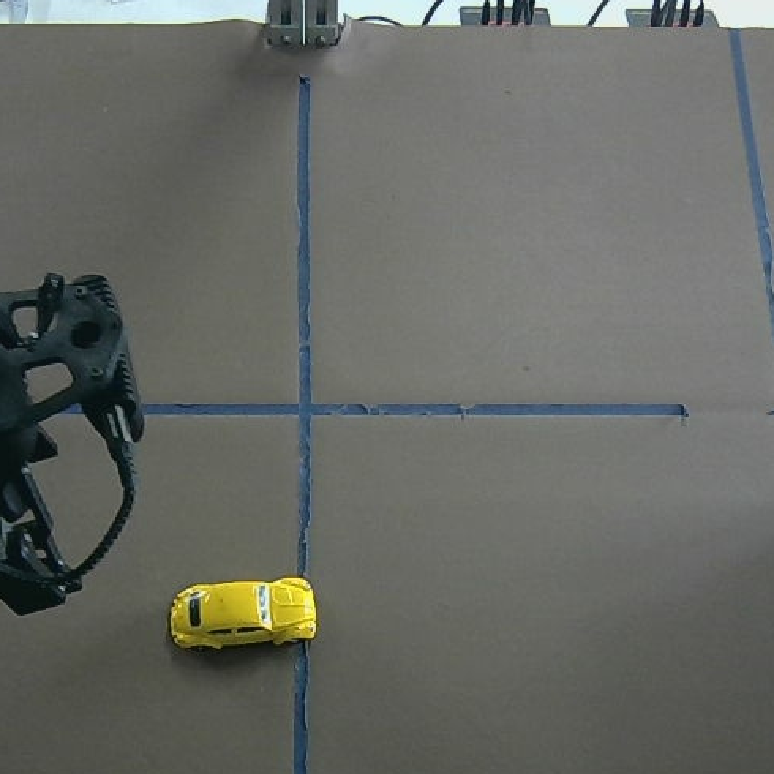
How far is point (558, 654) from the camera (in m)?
0.825
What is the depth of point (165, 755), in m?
0.799
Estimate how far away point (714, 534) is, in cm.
86.3
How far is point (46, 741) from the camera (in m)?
0.799
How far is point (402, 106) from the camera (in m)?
1.010
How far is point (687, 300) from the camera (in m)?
0.941
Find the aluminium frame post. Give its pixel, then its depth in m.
(302, 10), 0.990 m
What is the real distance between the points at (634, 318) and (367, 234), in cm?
23.9
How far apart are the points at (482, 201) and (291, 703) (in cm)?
47.8
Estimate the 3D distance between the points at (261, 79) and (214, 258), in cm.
20.1
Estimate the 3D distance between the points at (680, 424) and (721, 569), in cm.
12.6
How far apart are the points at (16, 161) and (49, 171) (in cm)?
3.1
